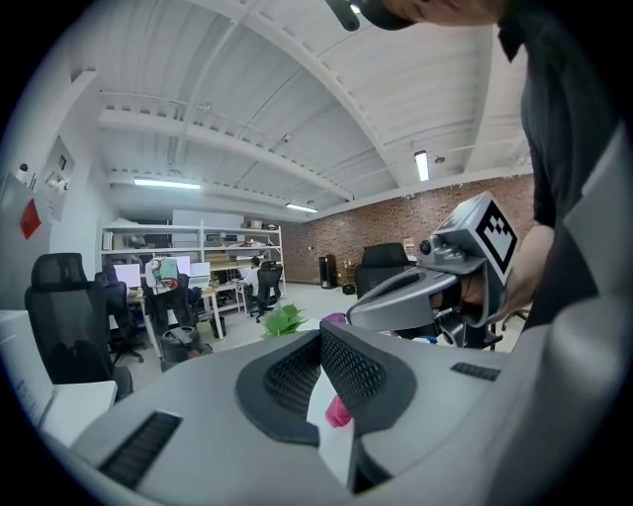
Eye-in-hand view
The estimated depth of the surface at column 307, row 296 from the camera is 3.94 m.
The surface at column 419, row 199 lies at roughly 3.55 m from the camera.
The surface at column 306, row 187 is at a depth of 3.75 m.
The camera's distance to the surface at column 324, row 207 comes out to 5.32 m.
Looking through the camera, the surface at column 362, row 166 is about 2.98 m away.
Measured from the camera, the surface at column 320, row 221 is 5.39 m away.
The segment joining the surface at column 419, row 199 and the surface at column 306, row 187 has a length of 3.15 m.
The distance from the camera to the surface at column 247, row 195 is 3.43 m.
